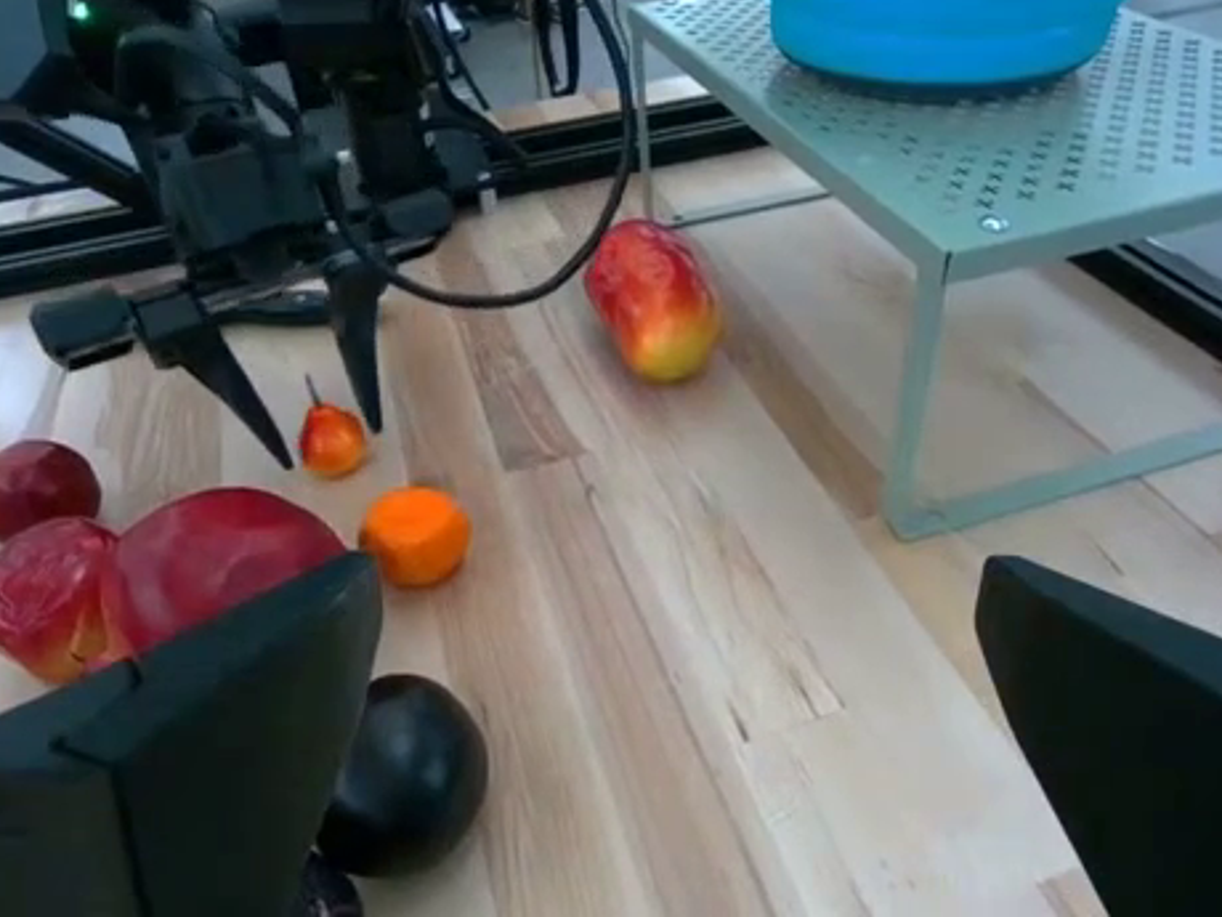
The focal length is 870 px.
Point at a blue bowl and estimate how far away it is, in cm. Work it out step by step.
Location: (939, 25)
Edge pixels: (771, 25), (1111, 25)
Span in pixels = 1111 - 771 = 340 px
True span ≈ 13.2 cm
Depth = focal length * true span / span in pixels = 870 * 13.2 / 340 = 33.8 cm
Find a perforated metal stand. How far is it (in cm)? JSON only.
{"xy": [1194, 134], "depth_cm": 31.6}
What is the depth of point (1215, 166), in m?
0.297
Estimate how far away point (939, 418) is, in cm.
41.2
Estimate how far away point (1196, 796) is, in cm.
7.3
